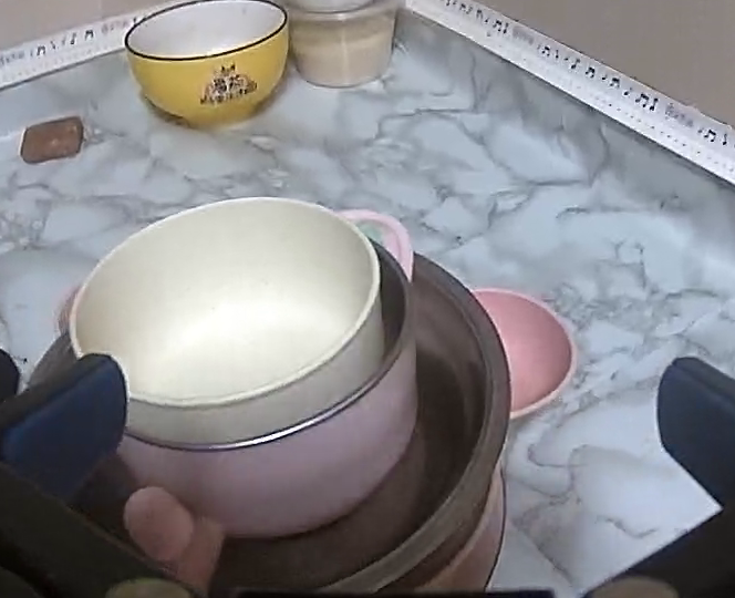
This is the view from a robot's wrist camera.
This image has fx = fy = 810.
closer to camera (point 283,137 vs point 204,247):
point 204,247
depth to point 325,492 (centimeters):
27.6
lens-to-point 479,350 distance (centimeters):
30.8
